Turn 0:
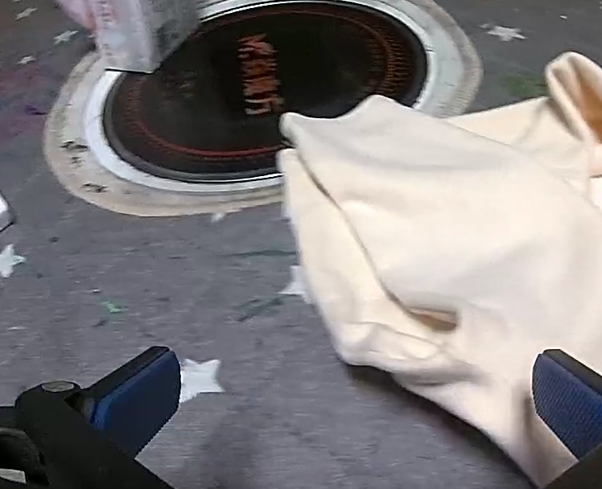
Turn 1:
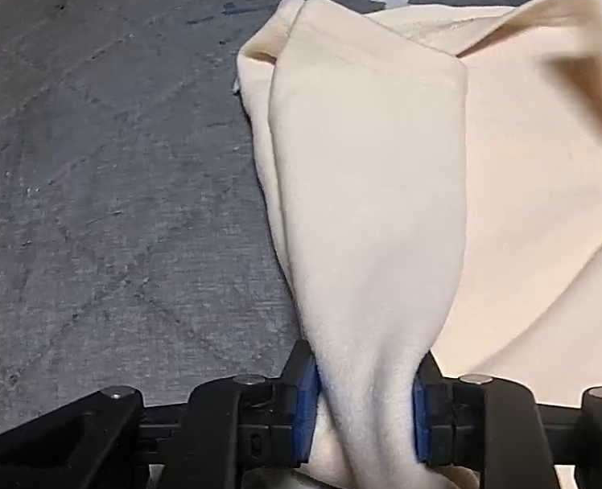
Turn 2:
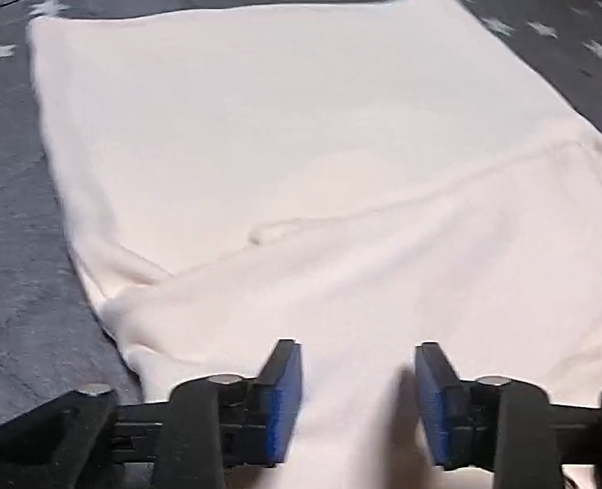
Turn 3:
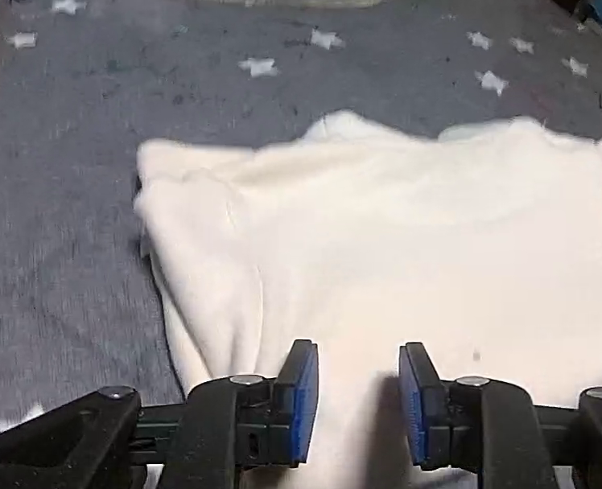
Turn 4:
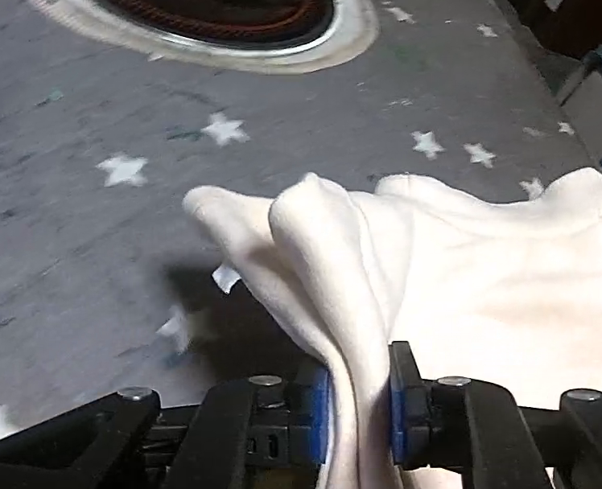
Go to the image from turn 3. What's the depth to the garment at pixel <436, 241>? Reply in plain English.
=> From the look of it, the garment at pixel <436, 241> is 9.3 inches from the camera.
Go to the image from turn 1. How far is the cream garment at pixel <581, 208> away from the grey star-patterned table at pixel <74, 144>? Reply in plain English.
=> The distance separating the cream garment at pixel <581, 208> and the grey star-patterned table at pixel <74, 144> is roughly 7.9 inches.
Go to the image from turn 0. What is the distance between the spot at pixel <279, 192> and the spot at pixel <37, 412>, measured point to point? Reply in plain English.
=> Straight-line distance, the spot at pixel <279, 192> to the spot at pixel <37, 412>: 9.7 inches.
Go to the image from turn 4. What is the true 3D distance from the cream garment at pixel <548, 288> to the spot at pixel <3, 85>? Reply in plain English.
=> The segment joining the cream garment at pixel <548, 288> and the spot at pixel <3, 85> has a length of 11.3 inches.
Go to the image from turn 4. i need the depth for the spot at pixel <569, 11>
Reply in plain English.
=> The estimated depth of the spot at pixel <569, 11> from the camera is 89.4 inches.
